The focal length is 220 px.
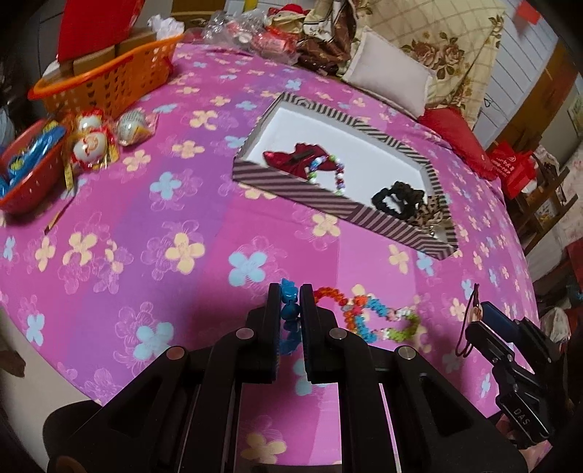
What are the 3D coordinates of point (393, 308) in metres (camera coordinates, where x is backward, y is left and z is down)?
(-0.226, -0.119, 0.080)

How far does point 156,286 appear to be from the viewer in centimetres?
17.2

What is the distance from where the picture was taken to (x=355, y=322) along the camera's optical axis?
20.2 centimetres

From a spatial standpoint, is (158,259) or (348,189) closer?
(158,259)

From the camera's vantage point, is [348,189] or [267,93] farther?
[267,93]

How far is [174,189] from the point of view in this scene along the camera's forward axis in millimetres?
228

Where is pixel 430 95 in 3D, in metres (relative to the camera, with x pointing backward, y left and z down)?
(-0.796, -0.720, -0.724)

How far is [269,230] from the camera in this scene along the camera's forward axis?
9.27 inches

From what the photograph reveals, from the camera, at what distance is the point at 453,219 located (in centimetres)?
36.9

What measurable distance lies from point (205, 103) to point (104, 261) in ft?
1.062

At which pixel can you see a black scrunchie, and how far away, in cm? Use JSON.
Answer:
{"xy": [396, 198], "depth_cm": 32.9}

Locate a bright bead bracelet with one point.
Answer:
[328, 170]

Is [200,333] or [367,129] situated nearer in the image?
[200,333]

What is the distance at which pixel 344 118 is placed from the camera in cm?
36.7

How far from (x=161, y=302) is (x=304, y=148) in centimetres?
26.5

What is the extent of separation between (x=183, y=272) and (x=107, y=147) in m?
0.214

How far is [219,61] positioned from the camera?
46.9 centimetres

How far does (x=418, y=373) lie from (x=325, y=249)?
19.1 cm

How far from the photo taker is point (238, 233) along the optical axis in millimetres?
223
